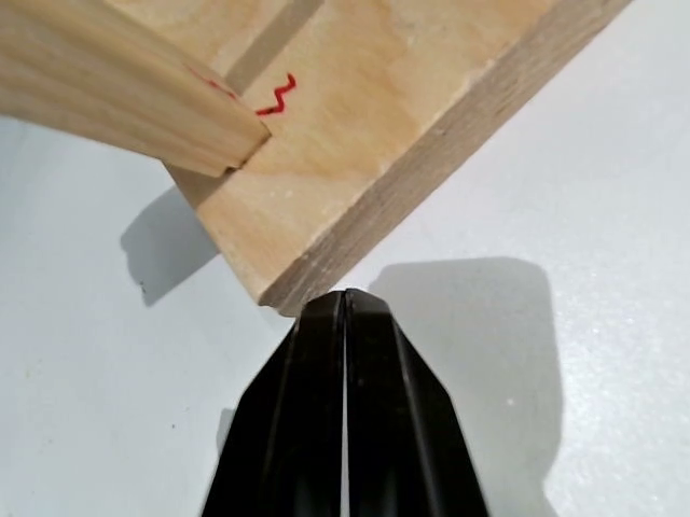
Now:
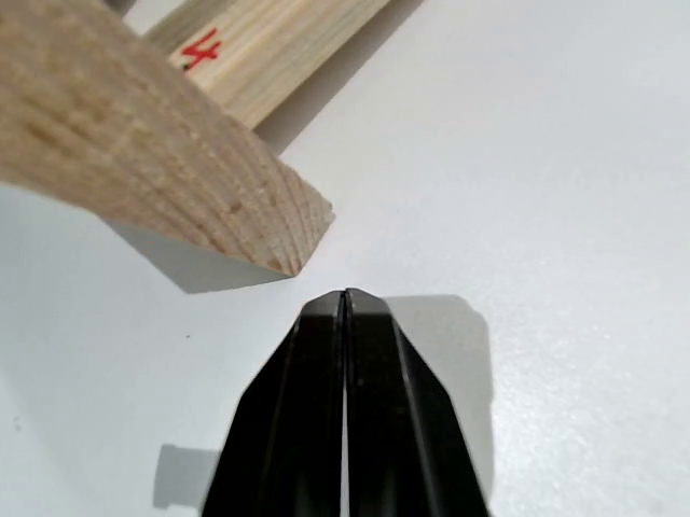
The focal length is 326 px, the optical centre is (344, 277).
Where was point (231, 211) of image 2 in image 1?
moved
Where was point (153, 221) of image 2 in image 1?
moved
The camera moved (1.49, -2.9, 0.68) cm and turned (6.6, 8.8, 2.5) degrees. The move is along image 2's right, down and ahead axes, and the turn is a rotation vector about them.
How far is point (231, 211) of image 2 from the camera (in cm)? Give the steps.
In image 1: it moved, so can't triangulate
Depth ≈ 8.2 cm
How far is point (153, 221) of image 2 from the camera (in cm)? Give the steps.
In image 1: it moved, so can't triangulate
Depth ≈ 6.9 cm
